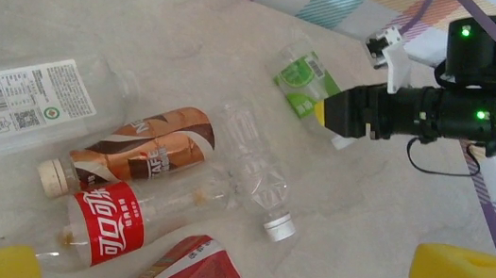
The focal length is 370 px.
[request] Turning the picture a quarter turn counterclockwise, is the white label at x=32, y=97 then below or above the white cap at x=280, y=229?
[reply] below
[request] If a vertical line through the gripper splits the frame and I delete the piece lacking the white label at x=32, y=97, is it the left or right piece that gets deleted?
[reply] right
[request] Would shifting the gripper slightly leftward, as seen by the camera, bring it nearer to the white cap at x=280, y=229?
[reply] no
[request] Scanning the photo from top to bottom, which of the white label at x=32, y=97 or the white cap at x=280, y=229 would you reach last?
[reply] the white cap
